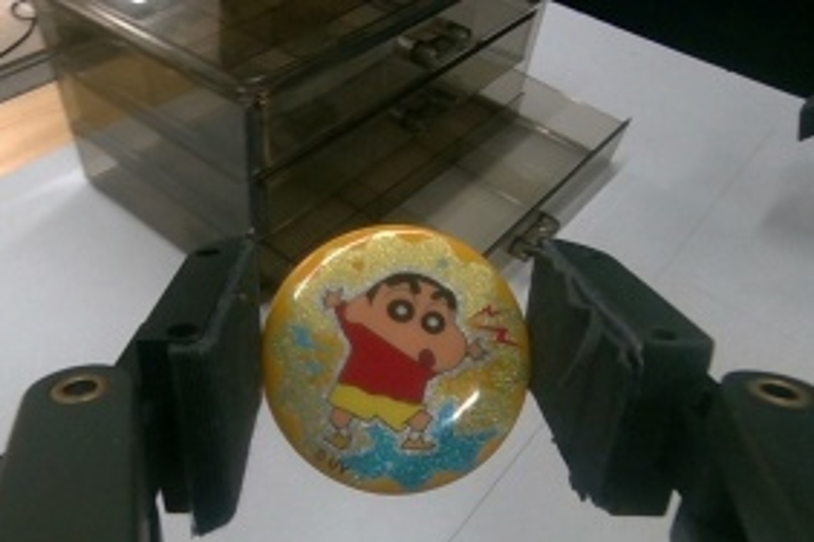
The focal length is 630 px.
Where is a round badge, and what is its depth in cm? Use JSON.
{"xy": [396, 350], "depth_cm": 9.4}
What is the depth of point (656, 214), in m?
0.355
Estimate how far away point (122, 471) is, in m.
0.063
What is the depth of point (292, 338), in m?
0.097
